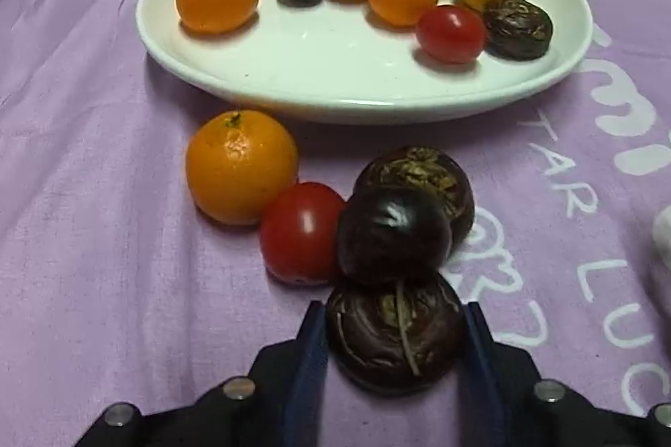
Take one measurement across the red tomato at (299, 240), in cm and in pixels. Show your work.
Actual span ≈ 3.1 cm
Opposite edges: (294, 282), (306, 182)
Span in pixels = √((306 - 294)² + (282 - 182)²) = 101 px
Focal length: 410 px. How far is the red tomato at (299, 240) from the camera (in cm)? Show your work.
Distance from the camera = focal length · actual span / span in pixels = 410 · 3.1 / 101 = 12.6 cm
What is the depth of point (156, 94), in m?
0.174
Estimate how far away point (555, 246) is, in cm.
15.0
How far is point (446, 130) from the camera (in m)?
0.176
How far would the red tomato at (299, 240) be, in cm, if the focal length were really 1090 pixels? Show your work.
Distance from the camera = focal length · actual span / span in pixels = 1090 · 3.1 / 101 = 33.5 cm
